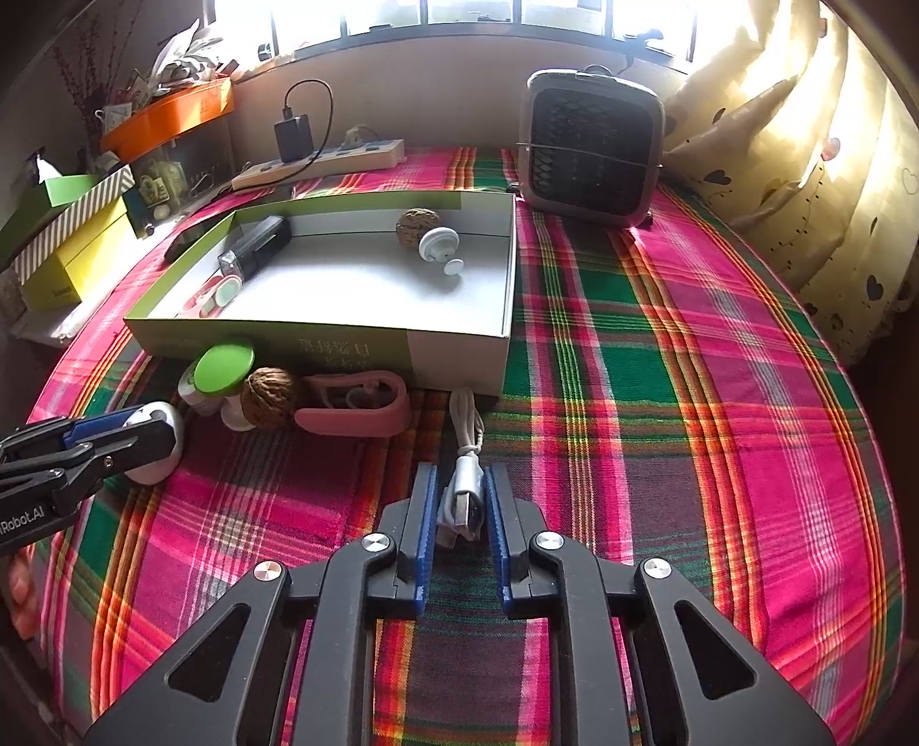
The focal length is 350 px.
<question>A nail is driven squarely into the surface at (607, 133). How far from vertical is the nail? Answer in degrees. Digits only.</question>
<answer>83</answer>
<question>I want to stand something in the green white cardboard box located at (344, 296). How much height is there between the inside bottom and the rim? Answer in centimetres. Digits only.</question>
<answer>3</answer>
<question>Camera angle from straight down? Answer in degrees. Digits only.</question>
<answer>41</answer>
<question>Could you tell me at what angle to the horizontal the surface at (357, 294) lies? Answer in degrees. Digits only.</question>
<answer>1</answer>
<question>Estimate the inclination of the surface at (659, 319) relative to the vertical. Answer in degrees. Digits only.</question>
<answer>90</answer>
